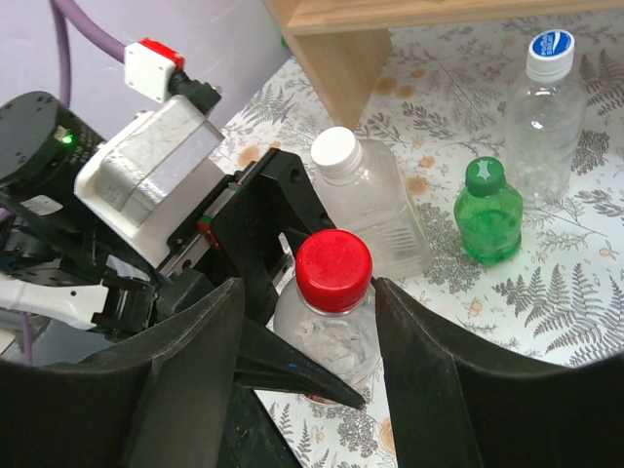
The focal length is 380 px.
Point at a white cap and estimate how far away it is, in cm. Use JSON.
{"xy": [551, 49], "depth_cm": 28.0}
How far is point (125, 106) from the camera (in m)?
0.67
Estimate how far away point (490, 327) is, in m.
0.41
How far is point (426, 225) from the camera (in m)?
0.49
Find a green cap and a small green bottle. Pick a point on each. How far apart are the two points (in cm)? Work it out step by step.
Green cap: at (484, 173), depth: about 31.6 cm
Small green bottle: at (488, 207), depth: about 33.9 cm
Difference across the image: about 3.0 cm
Depth difference = 33.9 - 31.6 = 2.3 cm
Distance = sqrt(difference across the image^2 + depth difference^2) = sqrt(3.0^2 + 2.3^2) = 3.8 cm
